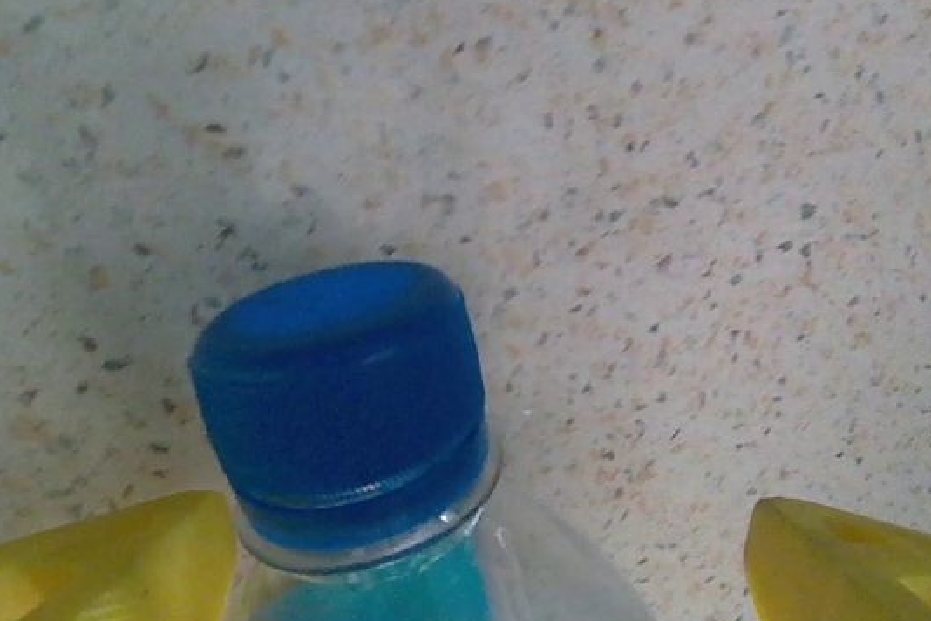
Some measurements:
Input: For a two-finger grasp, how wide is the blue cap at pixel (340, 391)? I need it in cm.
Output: 3.6 centimetres
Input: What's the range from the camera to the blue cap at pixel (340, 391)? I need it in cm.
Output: 8.2 centimetres
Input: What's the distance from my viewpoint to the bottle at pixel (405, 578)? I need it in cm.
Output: 9.2 centimetres
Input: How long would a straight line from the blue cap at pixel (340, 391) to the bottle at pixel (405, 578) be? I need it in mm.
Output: 30 millimetres
